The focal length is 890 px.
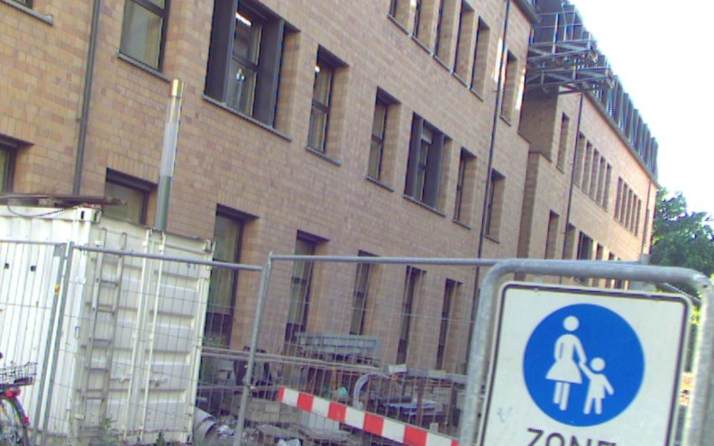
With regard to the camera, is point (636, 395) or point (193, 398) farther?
point (193, 398)

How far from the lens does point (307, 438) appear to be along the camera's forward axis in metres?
11.6

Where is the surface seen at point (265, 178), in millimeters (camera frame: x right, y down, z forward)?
(-1818, -812, 17485)

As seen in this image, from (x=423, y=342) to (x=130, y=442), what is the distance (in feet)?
55.5

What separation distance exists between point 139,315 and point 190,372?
1258 millimetres

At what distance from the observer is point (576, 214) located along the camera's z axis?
132 ft

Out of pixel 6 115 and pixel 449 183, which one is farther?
pixel 449 183

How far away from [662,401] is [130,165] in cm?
1207

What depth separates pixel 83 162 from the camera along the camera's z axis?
12797mm

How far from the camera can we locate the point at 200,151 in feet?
51.1

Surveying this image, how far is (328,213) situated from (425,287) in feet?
20.6

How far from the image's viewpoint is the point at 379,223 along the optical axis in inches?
880

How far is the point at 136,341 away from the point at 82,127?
471 centimetres

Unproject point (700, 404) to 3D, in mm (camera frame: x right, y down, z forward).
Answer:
(995, 519, 2729)

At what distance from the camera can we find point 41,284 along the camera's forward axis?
27.9 ft

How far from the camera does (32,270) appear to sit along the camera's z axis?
850 cm

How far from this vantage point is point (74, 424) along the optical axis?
8195mm

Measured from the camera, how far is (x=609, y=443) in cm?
278

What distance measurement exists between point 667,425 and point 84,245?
263 inches

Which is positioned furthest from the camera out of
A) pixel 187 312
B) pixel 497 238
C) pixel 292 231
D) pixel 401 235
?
pixel 497 238

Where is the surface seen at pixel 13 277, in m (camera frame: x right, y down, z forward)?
(-3.44, 0.50, 8.58)

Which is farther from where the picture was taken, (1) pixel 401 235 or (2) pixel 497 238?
(2) pixel 497 238

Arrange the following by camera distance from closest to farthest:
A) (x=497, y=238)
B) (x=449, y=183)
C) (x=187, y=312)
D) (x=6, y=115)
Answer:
(x=187, y=312), (x=6, y=115), (x=449, y=183), (x=497, y=238)
